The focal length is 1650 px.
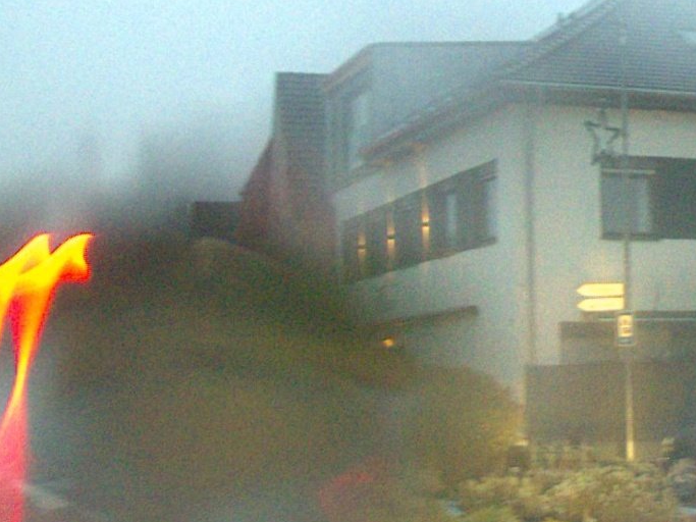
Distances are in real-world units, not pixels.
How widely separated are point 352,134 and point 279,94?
1097 cm

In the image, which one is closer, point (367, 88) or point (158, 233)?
point (367, 88)

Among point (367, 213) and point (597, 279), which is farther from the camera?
point (367, 213)

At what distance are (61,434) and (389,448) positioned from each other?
16.8ft

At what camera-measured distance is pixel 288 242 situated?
58.4 metres

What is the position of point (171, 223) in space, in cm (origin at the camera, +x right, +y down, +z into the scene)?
(-619, -124, 6035)

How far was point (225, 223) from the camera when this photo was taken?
172 feet

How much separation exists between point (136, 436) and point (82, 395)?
8.25ft

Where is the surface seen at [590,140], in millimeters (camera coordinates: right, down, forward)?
(5117, -2461, 34759)

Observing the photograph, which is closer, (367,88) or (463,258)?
(463,258)

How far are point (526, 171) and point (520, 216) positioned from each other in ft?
3.06

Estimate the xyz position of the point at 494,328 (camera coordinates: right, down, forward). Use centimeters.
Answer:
(314, 140, 3560)

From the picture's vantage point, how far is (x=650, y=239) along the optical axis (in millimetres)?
35038

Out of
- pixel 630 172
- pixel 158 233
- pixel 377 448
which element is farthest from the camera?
pixel 158 233

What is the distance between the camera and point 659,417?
3102 cm

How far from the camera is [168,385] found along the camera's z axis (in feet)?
43.6

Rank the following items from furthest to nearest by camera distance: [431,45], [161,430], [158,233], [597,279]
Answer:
[158,233] → [431,45] → [597,279] → [161,430]

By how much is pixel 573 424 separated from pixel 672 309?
377 centimetres

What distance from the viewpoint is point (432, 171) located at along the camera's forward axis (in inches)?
1558

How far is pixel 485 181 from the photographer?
3663 centimetres

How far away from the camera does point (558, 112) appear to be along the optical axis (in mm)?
34602

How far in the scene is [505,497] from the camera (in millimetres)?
13195

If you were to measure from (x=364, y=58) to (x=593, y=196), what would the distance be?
451 inches
